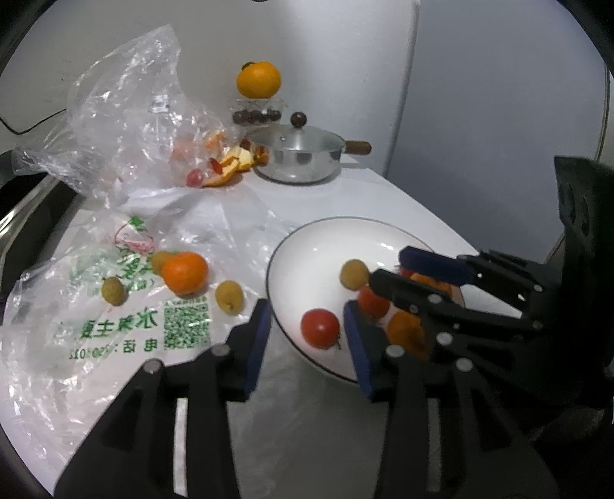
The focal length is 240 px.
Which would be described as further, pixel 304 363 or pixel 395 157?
pixel 395 157

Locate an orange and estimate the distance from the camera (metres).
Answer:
(258,81), 0.378 metres

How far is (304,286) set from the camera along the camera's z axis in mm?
199

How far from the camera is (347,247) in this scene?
239mm

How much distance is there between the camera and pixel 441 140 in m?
0.428

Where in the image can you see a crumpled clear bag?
[126,116]

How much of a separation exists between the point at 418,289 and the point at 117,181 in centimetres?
27.5

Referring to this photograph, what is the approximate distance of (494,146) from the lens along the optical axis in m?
0.323

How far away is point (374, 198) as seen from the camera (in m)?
0.359

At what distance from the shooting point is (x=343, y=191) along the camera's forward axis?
0.366 m

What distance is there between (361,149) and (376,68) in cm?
44.3

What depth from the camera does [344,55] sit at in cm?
50.4

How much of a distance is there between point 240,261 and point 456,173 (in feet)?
1.610

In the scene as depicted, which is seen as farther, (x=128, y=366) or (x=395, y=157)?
(x=395, y=157)

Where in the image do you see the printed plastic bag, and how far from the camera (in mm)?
(116,318), 153 mm

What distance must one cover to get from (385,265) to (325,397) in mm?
145

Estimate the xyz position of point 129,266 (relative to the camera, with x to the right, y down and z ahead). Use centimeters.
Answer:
(-18.8, 1.9, 19.9)

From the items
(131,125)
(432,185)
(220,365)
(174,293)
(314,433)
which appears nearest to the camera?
(220,365)

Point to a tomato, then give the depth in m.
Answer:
[320,327], 0.147 m

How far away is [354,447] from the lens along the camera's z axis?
0.108 meters

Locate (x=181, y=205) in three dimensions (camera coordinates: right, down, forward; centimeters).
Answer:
(-13.0, -4.4, 22.1)
